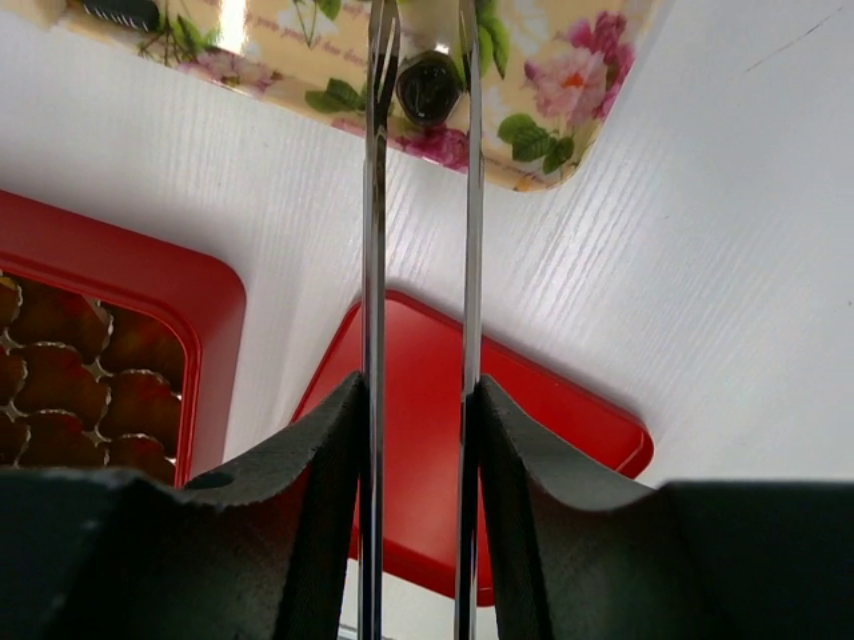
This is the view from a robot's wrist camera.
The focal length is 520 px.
0.06 meters of clearance, enough for the dark round chocolate? Return a boolean.
True
What is the depth value of the dark round chocolate?
About 0.205 meters.
